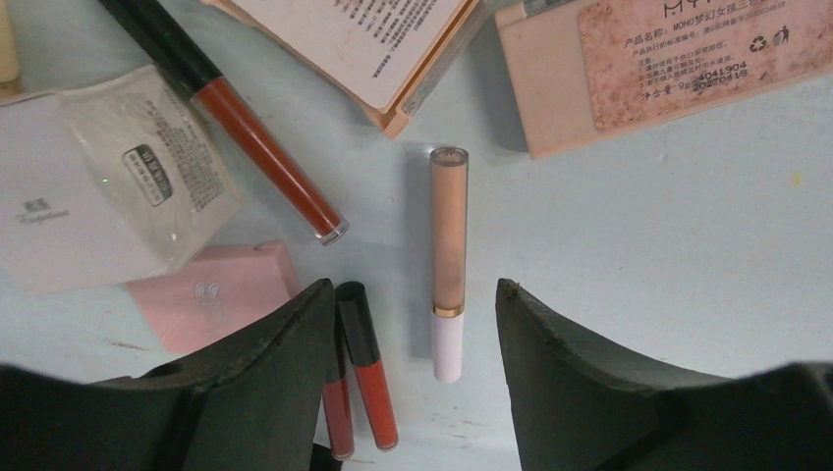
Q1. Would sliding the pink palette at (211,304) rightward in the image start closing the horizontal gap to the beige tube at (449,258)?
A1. yes

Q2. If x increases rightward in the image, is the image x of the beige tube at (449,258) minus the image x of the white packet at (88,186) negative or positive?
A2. positive

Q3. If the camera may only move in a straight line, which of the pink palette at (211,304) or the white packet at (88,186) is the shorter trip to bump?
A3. the white packet

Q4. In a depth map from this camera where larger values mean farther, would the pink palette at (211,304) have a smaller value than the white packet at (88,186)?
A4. no

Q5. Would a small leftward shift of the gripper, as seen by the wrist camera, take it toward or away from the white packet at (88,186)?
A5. toward

